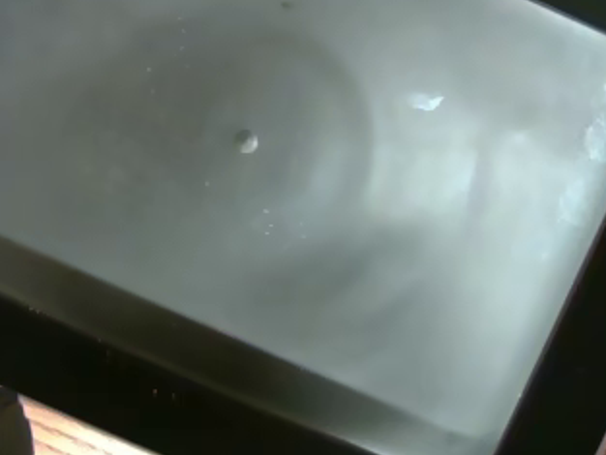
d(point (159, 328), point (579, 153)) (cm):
16.0
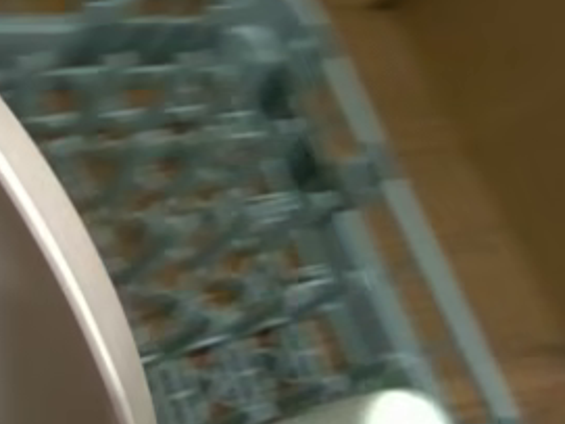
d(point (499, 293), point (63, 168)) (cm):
41.4
